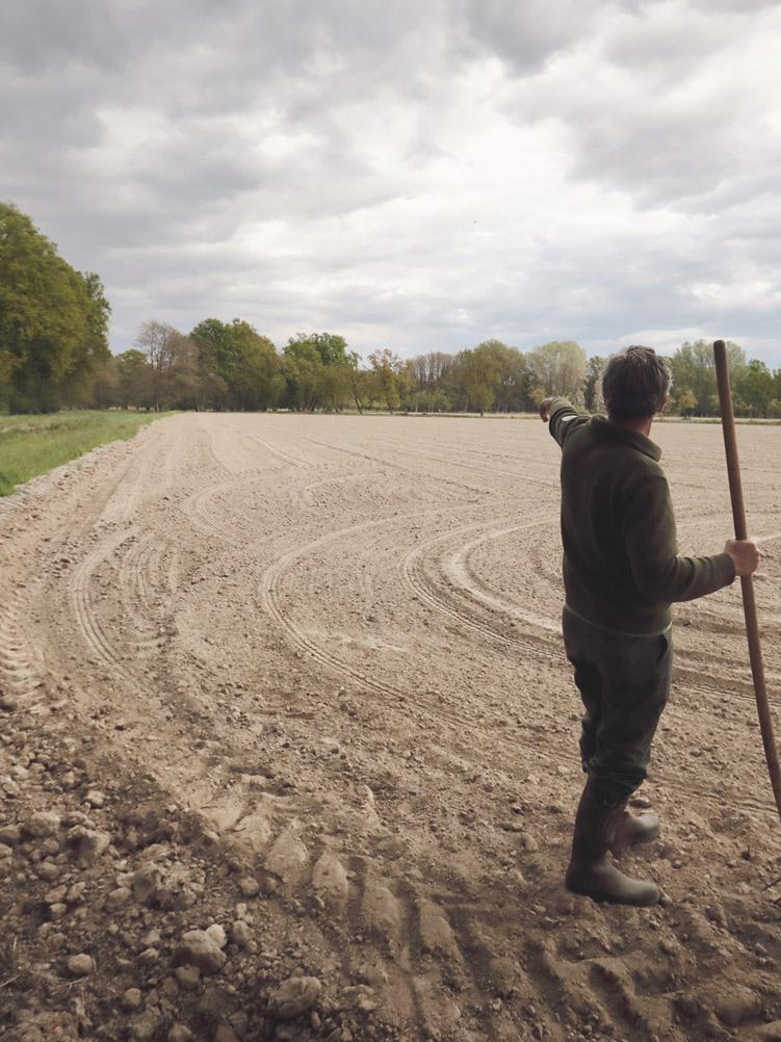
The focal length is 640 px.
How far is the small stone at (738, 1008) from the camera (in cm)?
241.4
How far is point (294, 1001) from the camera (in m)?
2.377
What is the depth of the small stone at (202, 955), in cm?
253.9
